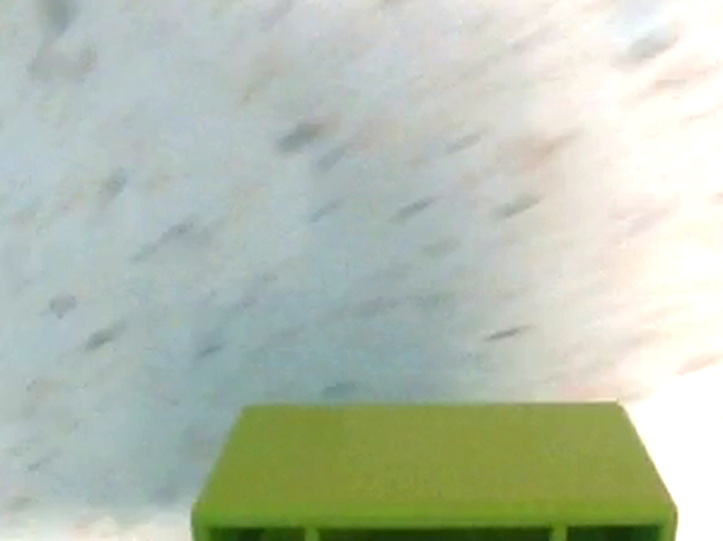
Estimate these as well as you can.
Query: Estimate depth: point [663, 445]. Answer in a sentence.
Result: As far as I can tell, point [663, 445] is 4.5 inches from the camera.
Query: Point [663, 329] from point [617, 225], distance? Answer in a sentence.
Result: The vector from point [663, 329] to point [617, 225] has a length of 0.6 inches.
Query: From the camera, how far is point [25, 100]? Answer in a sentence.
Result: The camera sees point [25, 100] at a depth of 4.4 inches.
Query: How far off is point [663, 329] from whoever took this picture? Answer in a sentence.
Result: Point [663, 329] has a depth from the camera of 4.4 inches.
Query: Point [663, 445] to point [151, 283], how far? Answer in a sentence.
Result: The 3D distance between point [663, 445] and point [151, 283] comes to 2.6 inches.
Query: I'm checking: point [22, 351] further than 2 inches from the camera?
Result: yes
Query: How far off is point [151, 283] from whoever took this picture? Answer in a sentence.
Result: From where the picture was taken, point [151, 283] is about 4.5 inches away.
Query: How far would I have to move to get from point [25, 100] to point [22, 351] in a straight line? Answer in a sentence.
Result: Between point [25, 100] and point [22, 351], the distance is 1.1 inches.
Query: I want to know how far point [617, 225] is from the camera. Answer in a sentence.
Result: Relative to the camera, point [617, 225] sits at a depth of 4.3 inches.
